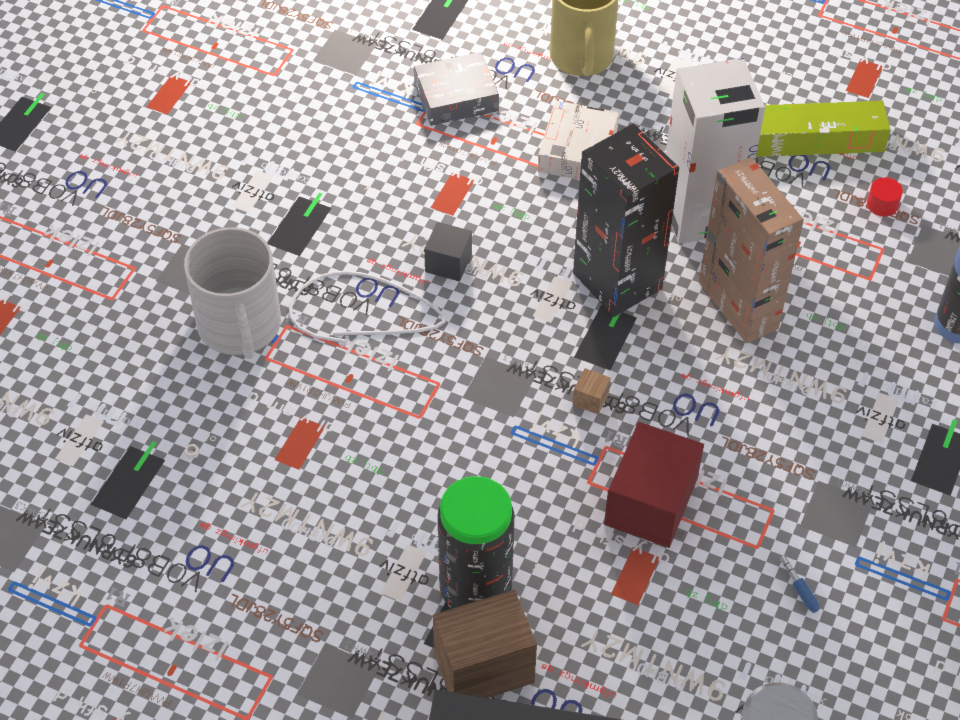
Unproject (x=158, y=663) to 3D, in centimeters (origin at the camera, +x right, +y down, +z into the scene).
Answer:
(-29.9, 28.3, 168.6)

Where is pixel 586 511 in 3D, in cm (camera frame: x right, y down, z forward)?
(10.5, 14.9, 178.3)

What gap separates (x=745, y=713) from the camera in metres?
1.280

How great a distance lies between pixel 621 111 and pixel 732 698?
0.739m

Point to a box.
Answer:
[624,218]

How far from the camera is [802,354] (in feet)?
6.218

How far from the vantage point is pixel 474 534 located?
62.77 inches

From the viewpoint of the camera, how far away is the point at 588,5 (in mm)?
2135

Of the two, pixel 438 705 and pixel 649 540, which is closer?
pixel 438 705

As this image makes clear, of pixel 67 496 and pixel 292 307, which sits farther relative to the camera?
pixel 292 307

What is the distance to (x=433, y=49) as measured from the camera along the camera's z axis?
84.75 inches

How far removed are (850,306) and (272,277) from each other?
613mm

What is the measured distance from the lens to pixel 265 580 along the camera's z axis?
5.700ft

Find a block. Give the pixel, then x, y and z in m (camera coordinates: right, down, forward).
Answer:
(485,646), at (0.005, 0.255, 1.610)

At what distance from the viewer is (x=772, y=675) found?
5.517ft

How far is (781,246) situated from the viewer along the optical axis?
5.855 ft

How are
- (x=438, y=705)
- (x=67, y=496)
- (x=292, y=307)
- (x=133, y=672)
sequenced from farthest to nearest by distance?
(x=292, y=307) → (x=67, y=496) → (x=133, y=672) → (x=438, y=705)

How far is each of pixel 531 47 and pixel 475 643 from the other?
0.830 metres

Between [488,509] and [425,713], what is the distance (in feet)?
0.673
